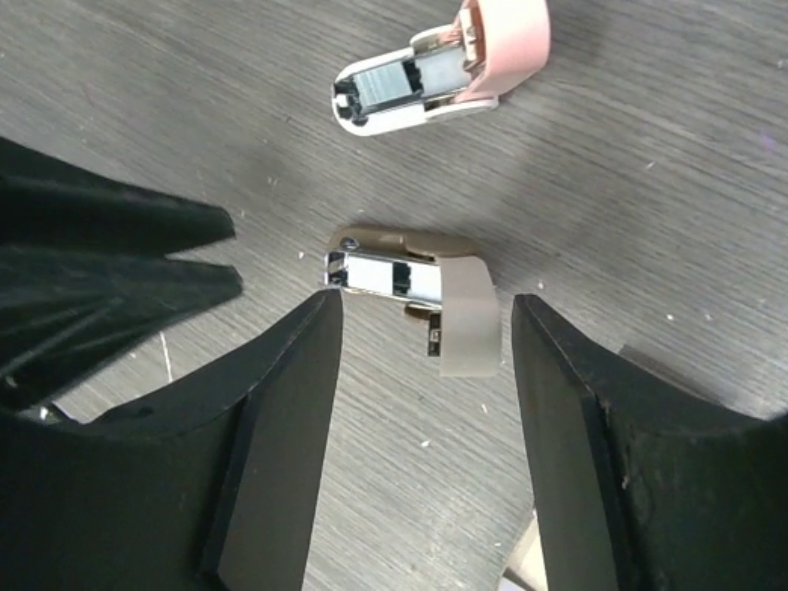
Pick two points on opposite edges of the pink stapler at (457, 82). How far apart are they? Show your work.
Real size ≈ 3.0 cm
Endpoints: (426, 32), (475, 110)
Size in pixels = √((475 − 426)² + (110 − 32)²) = 92 px
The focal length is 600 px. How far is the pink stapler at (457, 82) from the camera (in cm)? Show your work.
Distance = focal length × real size / size in pixels = 600 × 3.0 / 92 = 19.6 cm
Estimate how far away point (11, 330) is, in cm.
16.6
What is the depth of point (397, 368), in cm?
24.5
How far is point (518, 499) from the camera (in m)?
0.23
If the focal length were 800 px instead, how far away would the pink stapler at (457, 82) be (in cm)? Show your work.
Distance = focal length × real size / size in pixels = 800 × 3.0 / 92 = 26.1 cm
